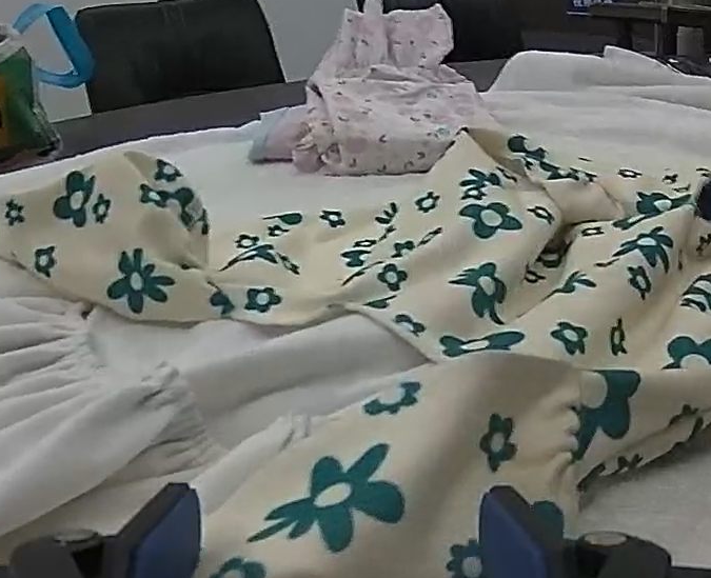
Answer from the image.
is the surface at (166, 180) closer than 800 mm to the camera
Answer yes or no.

Yes.

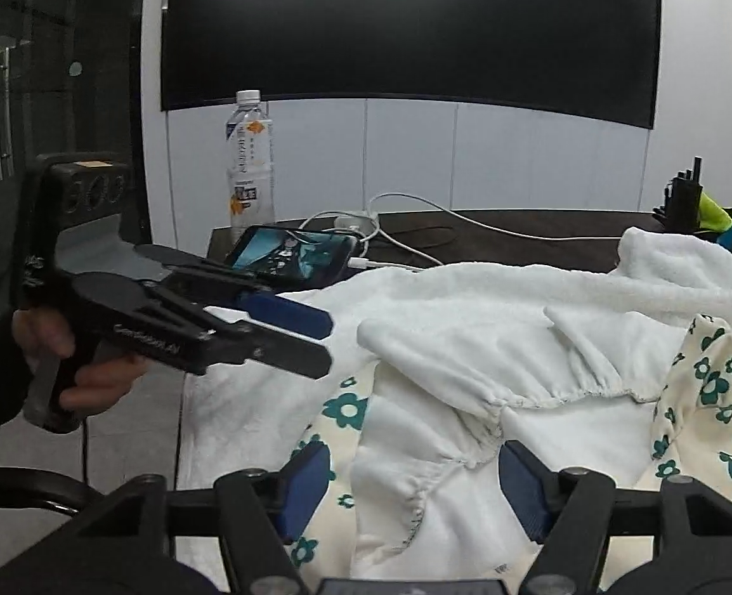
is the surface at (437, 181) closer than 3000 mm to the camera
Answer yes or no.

Yes.

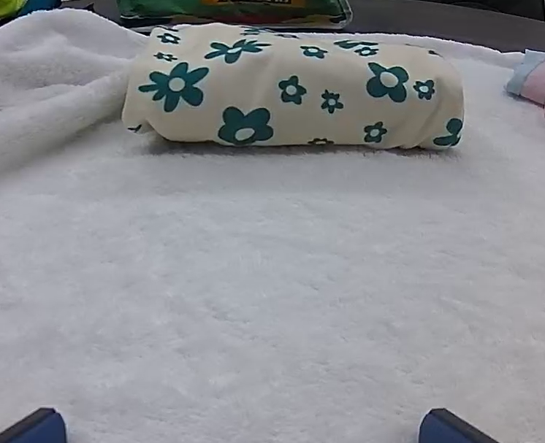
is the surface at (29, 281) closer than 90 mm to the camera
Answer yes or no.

No.

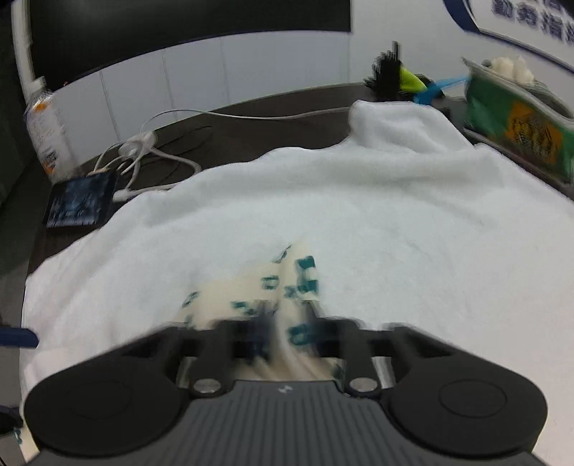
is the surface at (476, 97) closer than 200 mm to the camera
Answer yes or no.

No.

